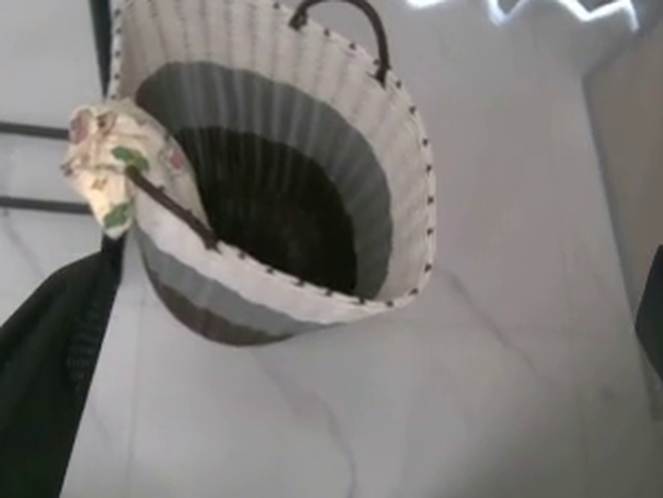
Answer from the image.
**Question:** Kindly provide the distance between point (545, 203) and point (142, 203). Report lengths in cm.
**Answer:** 96.2 centimeters

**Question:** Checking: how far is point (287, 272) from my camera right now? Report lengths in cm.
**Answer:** 127.4 centimeters

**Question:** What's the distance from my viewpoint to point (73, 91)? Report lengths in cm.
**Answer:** 133.9 centimeters

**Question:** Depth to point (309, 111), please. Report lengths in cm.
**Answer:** 110.2 centimeters

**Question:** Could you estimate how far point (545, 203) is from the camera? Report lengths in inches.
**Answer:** 59.7 inches

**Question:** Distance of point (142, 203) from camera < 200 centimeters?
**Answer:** yes

